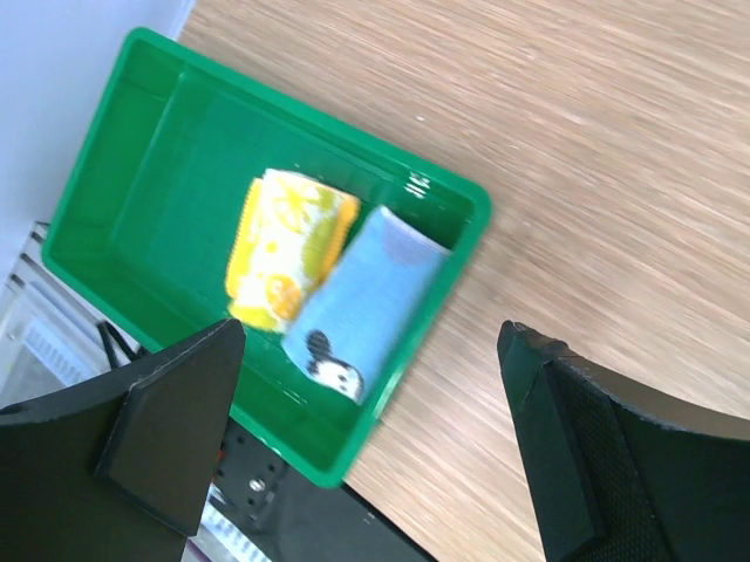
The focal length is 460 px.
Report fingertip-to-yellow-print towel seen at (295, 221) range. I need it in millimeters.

222 millimetres in a straight line.

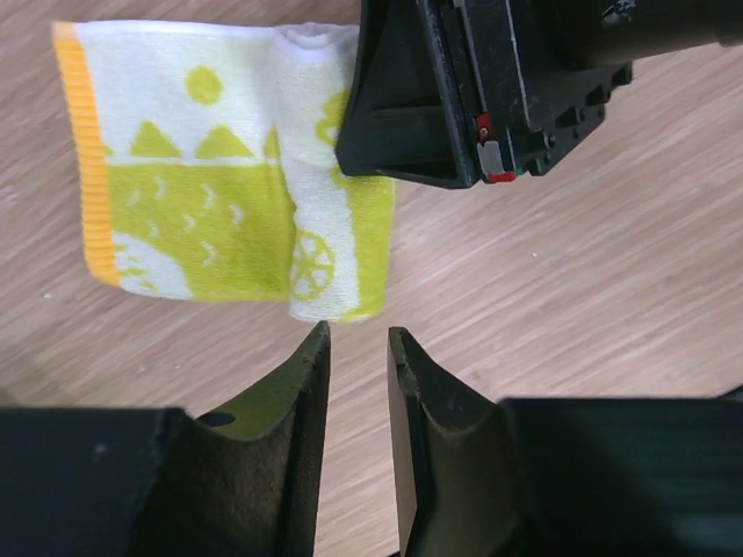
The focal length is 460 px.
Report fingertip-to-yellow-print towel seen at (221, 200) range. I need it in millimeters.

111 millimetres in a straight line.

